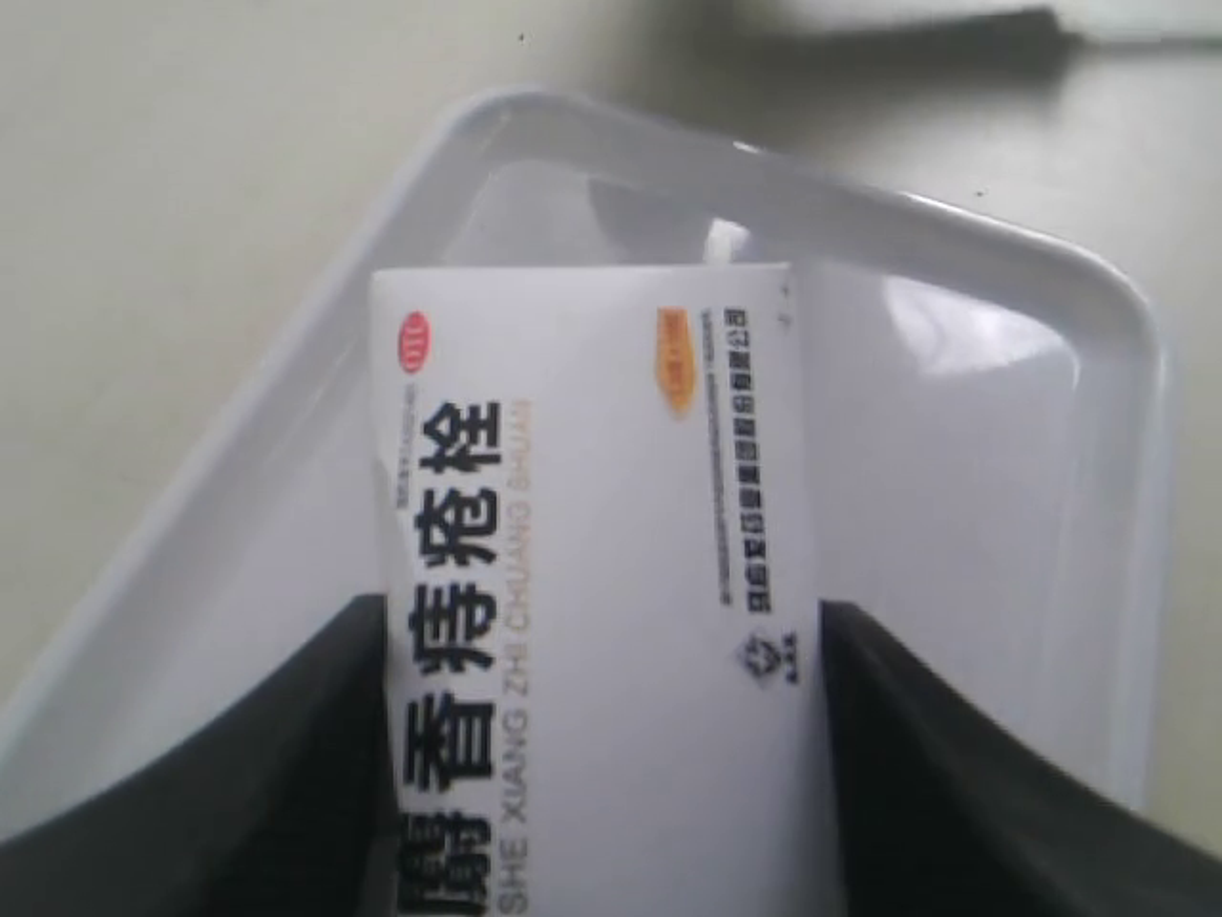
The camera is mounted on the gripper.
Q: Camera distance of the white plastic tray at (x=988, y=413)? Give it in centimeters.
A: 22.1cm
